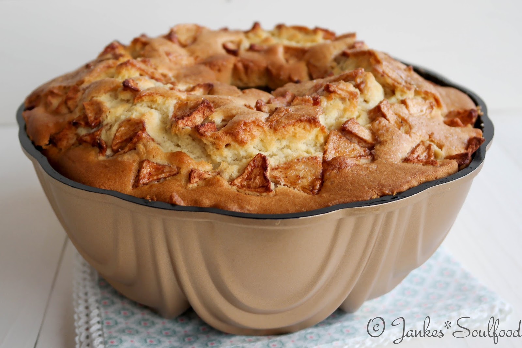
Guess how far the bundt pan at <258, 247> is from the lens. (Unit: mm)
420
